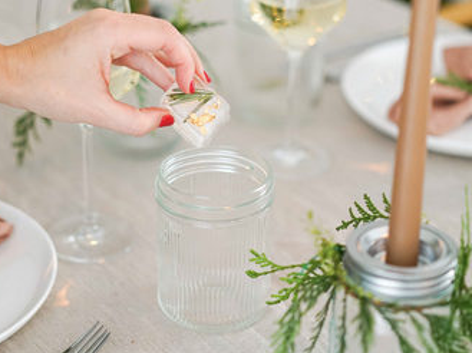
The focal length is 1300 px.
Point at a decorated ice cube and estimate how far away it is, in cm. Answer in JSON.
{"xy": [197, 112], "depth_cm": 90.4}
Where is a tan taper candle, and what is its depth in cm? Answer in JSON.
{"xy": [418, 76], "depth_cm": 72.0}
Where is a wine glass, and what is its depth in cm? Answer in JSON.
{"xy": [56, 12], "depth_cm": 94.3}
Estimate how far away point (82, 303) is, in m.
0.94
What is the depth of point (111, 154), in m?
1.17
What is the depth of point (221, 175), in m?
0.94
